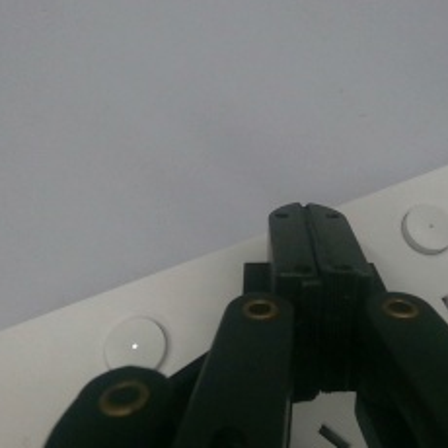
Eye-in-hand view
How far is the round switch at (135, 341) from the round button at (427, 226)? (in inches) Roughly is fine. I'd say 3 in.
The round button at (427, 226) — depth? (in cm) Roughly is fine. Roughly 12 cm from the viewpoint.
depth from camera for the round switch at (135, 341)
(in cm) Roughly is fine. The camera is 10 cm from the round switch at (135, 341).
